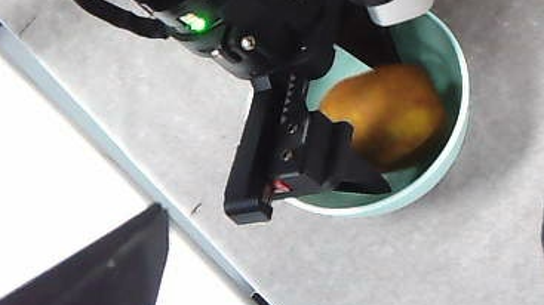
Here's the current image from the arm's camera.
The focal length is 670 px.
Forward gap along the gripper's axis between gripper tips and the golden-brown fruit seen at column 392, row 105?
Approx. 193 millimetres.
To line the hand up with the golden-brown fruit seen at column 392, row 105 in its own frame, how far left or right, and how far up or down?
It's 17 millimetres right and 66 millimetres down in the gripper's frame.
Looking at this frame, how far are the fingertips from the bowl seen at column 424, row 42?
About 232 millimetres straight-line.
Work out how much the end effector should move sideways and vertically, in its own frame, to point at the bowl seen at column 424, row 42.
In the gripper's frame, pointing the fingers straight at the bowl seen at column 424, row 42 calls for a shift of 36 millimetres right and 44 millimetres down.
